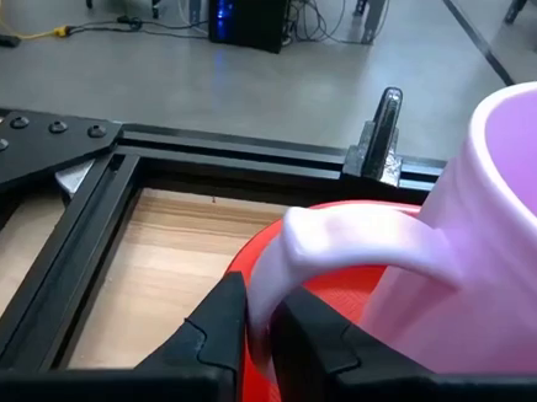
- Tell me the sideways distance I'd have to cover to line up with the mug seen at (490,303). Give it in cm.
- 3.7 cm to the right
